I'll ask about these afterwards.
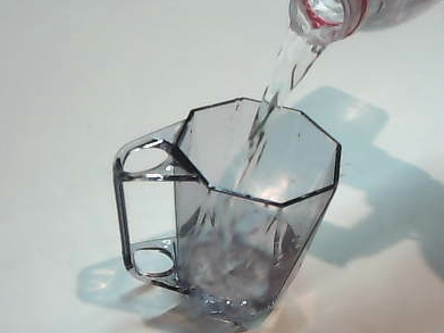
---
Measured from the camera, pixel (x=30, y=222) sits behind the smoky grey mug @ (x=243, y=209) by 10.3 cm.
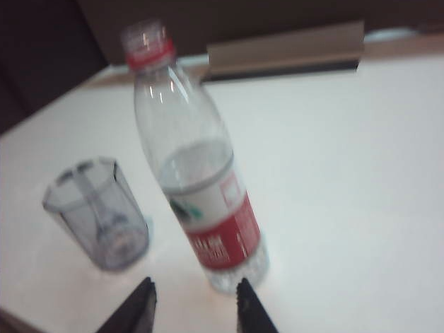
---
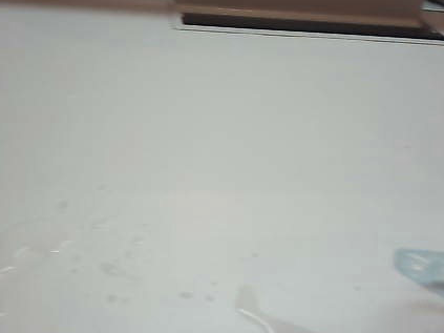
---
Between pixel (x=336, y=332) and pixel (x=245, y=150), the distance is 17.7 cm.
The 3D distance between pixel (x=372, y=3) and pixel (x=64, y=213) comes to 59.9 cm.
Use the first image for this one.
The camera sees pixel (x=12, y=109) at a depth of 40.8 cm.
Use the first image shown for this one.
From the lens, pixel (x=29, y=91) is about 43.1 cm away.
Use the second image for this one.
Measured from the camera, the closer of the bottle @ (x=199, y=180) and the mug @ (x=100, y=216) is the bottle.
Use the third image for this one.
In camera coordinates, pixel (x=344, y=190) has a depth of 36.4 cm.
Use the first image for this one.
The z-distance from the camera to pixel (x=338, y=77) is 51.9 cm.
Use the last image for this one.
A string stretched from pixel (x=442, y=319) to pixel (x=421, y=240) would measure 6.8 cm.
